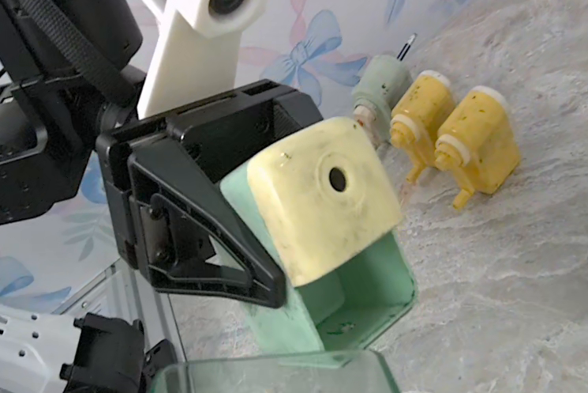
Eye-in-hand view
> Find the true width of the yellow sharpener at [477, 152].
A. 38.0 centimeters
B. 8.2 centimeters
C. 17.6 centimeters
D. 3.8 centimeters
B
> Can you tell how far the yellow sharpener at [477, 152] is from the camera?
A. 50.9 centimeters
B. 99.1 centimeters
A
